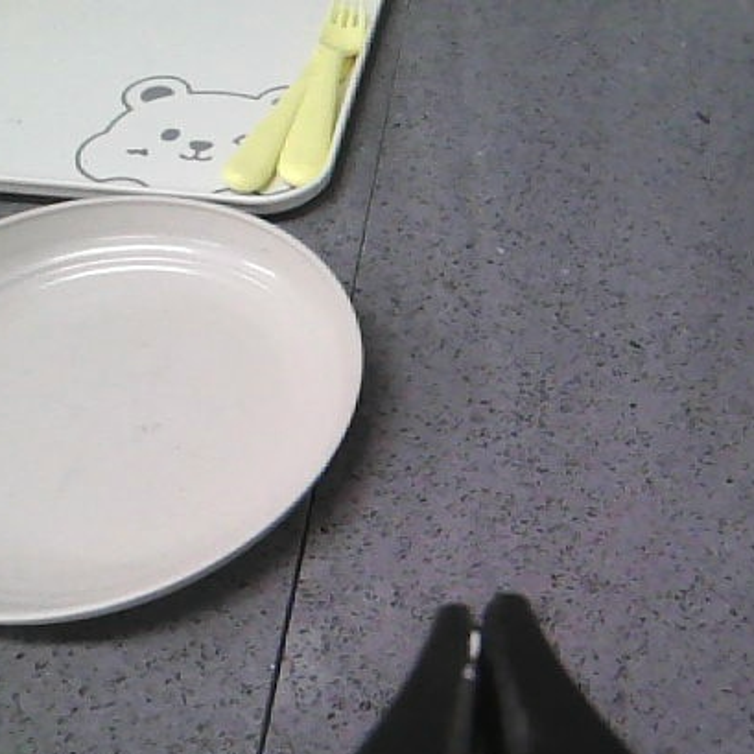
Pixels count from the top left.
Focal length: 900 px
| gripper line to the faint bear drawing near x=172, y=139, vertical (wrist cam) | up 1.7 in |
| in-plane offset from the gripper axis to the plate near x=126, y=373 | left 5.5 in, then down 1.4 in |
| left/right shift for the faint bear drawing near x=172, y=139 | left 6.0 in |
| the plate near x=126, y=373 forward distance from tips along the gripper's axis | 9.6 in |
